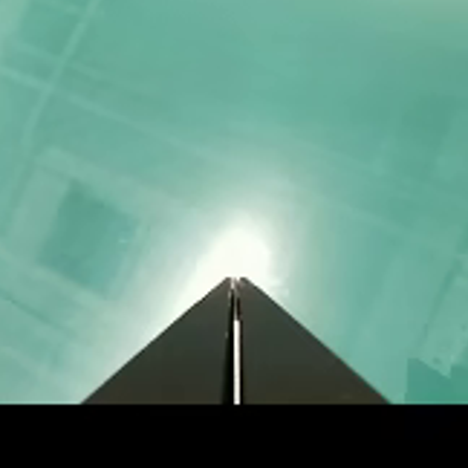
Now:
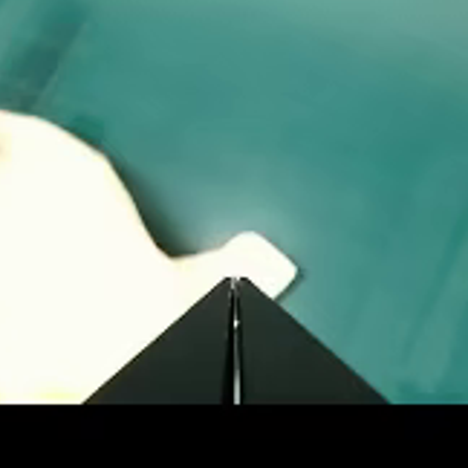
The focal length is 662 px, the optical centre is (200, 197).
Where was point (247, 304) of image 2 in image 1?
on the gripper
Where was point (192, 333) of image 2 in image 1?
on the gripper
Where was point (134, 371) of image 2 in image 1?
on the gripper
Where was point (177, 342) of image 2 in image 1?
on the gripper
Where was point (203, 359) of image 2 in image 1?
on the gripper
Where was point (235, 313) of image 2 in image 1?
on the gripper
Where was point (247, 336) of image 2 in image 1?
on the gripper
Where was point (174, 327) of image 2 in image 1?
on the gripper
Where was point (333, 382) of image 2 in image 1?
on the gripper
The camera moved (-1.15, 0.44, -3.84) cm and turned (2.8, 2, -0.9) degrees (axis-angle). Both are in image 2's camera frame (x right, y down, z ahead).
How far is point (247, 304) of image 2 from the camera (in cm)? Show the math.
Same point in image 1: it moves with the camera, so can't triangulate
Depth by eye ~ 14.5 cm
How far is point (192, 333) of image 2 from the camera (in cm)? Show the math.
Same point in image 1: it moves with the camera, so can't triangulate
Depth by eye ~ 13.0 cm
